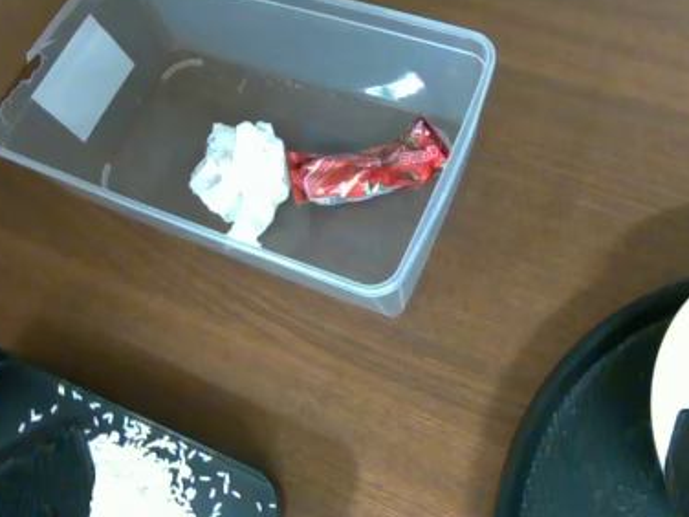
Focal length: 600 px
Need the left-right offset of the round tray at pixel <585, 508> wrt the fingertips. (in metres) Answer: Right by 0.120 m.
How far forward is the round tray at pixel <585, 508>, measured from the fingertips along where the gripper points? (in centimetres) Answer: Roughly 17.5 cm.
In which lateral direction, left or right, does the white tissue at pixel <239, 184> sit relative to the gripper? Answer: Left.
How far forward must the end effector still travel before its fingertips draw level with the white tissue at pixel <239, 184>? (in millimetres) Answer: Roughly 333 mm.
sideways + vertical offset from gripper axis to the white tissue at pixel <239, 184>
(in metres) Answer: Left by 0.106 m; down by 0.085 m.
